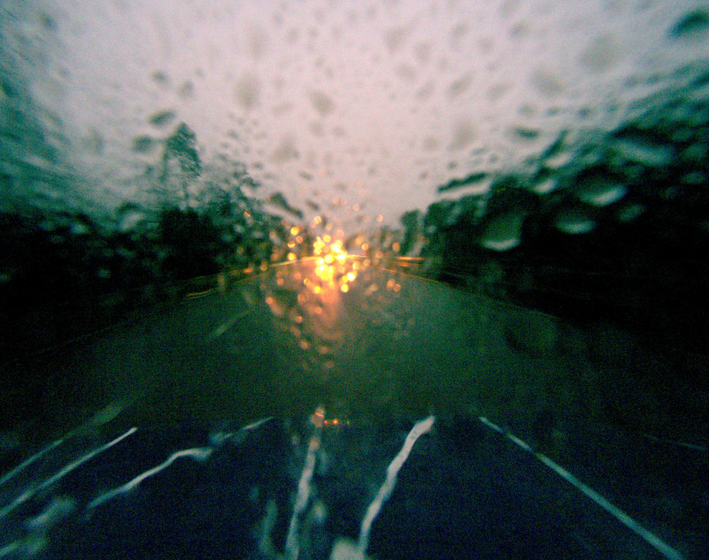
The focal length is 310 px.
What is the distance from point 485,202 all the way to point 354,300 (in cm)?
4825

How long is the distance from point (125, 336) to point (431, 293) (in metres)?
10.2

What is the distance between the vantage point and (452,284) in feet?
49.5

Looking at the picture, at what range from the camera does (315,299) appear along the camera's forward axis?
11.7 m

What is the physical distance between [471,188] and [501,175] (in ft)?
16.9

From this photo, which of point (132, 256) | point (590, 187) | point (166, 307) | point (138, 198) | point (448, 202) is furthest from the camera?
point (448, 202)

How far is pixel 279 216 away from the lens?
7547 centimetres

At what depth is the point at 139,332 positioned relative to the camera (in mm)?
7346

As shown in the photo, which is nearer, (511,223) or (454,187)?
(511,223)

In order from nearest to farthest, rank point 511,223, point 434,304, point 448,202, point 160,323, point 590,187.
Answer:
point 160,323, point 434,304, point 590,187, point 511,223, point 448,202

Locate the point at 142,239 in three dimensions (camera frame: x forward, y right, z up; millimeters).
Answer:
(21913, -15891, 2996)

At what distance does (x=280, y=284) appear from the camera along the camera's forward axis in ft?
58.0

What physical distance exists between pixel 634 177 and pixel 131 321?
1296 inches

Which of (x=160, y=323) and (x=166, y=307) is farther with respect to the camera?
(x=166, y=307)

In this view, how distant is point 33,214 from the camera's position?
37.8 ft

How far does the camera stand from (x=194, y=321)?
27.0 feet

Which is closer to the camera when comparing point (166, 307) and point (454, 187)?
point (166, 307)

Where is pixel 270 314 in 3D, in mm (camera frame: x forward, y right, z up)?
(8890, -2446, -987)

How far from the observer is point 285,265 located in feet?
148

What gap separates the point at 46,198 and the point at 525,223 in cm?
4408

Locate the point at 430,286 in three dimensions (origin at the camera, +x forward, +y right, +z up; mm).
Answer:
(15658, 3581, -269)

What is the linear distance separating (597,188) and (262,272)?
30415 mm

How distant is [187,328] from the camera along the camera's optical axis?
749cm
